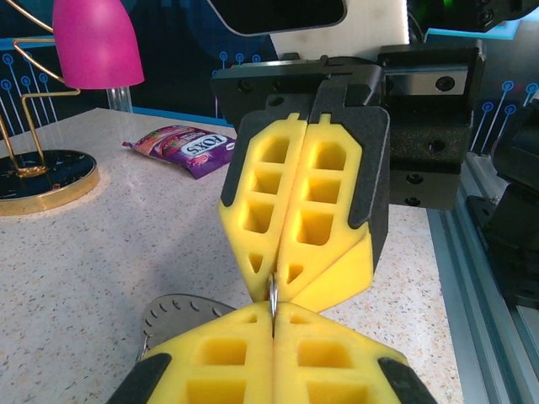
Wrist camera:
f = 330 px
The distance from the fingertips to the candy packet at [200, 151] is 44.1 centimetres.
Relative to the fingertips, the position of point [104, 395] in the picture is lower.
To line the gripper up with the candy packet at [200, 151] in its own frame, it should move 11.5 centimetres left and 8.8 centimetres down.
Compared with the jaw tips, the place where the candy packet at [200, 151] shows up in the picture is higher.
